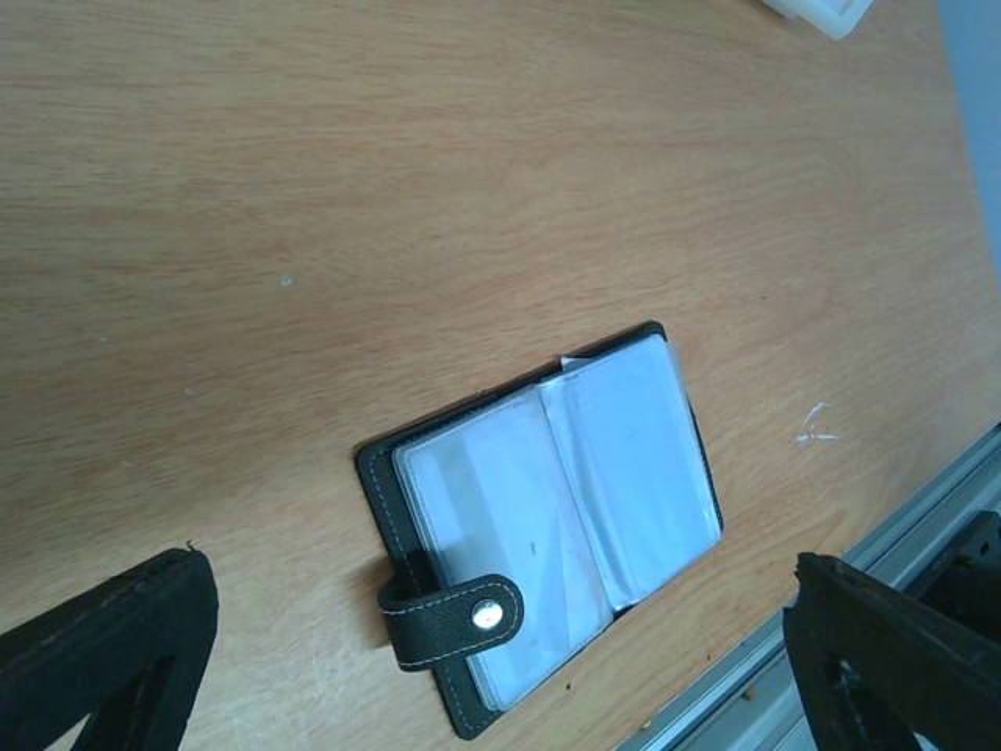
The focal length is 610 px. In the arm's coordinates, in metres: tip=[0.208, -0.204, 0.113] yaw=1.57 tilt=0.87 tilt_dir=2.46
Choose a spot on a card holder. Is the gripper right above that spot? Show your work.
Card holder: at (537, 507)
Where the gripper would land: (289, 537)
Error right in the image ≈ 0.085 m
Error up in the image ≈ 0.008 m
Image right, in the arm's axes = (cos(yaw), sin(yaw)) = (cos(1.57), sin(1.57)) = (0.001, 1.000)
Image up, in the arm's axes = (-sin(yaw), cos(yaw)) = (-1.000, 0.001)
Move = error right · image right + error up · image up = 0.085 · (0.001, 1.000) + 0.008 · (-1.000, 0.001) = (-0.008, 0.085) m
Goal = tip + move = (0.208, -0.204) + (-0.008, 0.085) = (0.200, -0.119) m
Length of the move = √((-0.008)² + 0.085²) = 0.085 m
Lined up (within 0.02 m)? 0.085 ≥ 0.02, so no
